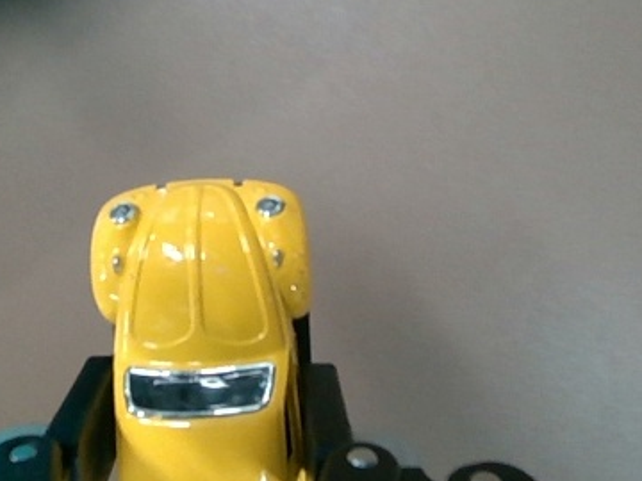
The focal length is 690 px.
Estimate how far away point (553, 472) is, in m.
0.379
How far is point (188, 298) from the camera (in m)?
0.141
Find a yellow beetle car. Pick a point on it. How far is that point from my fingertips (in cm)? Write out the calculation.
Where the fingertips would meet: at (210, 423), depth ≈ 16.4 cm
Yellow beetle car: at (202, 280), depth ≈ 14.2 cm
Forward = object depth - fingertip depth = 14.2 - 16.4 = -2.2 cm
Right of the fingertips ≈ 0.0 cm
Down from the fingertips ≈ -3.8 cm
Total distance = √(forward² + right² + down²) = √((-2.2)² + 0.0² + (-3.8)²) = 4.4 cm
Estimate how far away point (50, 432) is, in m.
0.127
